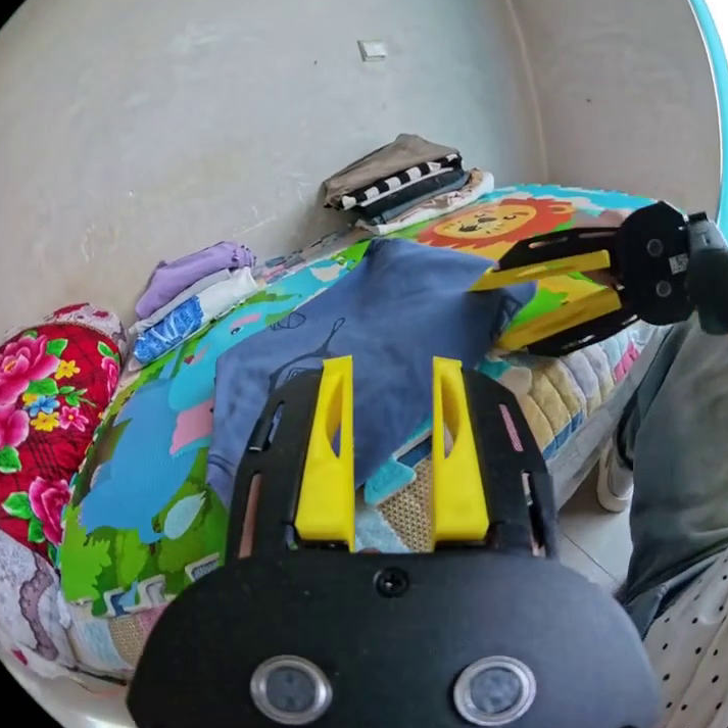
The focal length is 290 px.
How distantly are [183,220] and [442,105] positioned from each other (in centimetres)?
123.1

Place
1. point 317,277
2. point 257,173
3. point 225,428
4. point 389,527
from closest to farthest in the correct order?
point 389,527 → point 225,428 → point 317,277 → point 257,173

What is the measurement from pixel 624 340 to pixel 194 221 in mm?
1249

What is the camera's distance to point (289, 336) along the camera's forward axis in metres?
0.390

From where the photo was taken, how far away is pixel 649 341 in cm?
28.0

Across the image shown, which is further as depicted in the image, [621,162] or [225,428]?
[621,162]

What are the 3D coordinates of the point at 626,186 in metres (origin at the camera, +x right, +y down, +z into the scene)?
(1.377, -0.961, 0.927)

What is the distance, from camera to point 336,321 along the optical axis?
0.376 meters

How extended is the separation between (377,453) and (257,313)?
1.752 ft

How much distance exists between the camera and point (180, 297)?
70.8 cm

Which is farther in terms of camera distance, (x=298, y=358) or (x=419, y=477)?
(x=298, y=358)

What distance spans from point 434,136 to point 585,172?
0.957 meters

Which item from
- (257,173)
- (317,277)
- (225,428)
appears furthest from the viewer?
(257,173)

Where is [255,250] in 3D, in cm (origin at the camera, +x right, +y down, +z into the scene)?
(-43.7, -43.9, 104.9)

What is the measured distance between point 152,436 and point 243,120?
1052 mm

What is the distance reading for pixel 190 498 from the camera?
10.98 inches

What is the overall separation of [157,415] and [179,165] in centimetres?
88.3

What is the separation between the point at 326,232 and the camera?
1124 millimetres

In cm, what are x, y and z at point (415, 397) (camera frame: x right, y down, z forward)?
(4.3, 2.9, 24.1)

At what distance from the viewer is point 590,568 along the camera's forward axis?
45.1 cm

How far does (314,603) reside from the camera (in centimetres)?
4.3

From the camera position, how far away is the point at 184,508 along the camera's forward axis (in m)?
0.270
